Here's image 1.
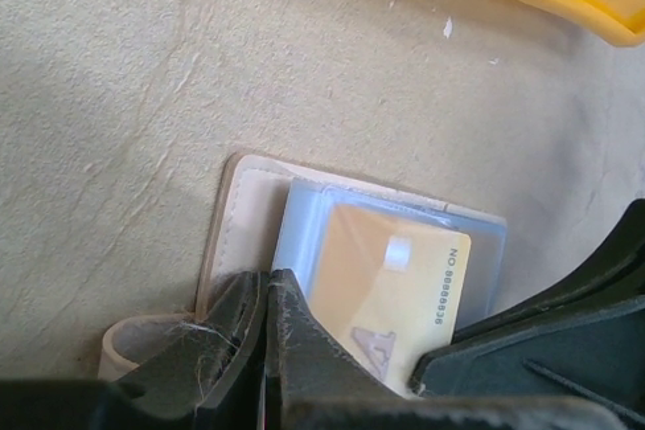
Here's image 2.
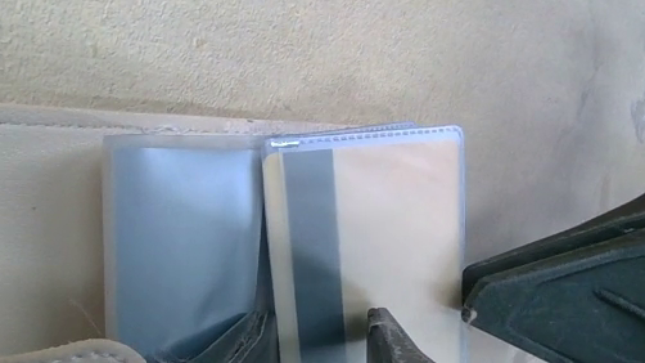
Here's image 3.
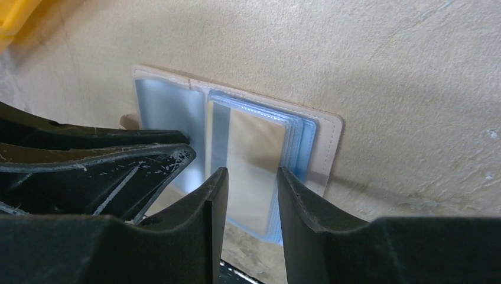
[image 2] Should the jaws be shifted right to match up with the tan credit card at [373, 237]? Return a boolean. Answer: true
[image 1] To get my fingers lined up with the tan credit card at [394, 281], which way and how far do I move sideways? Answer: For the tan credit card at [394, 281]: 1.5 inches right.
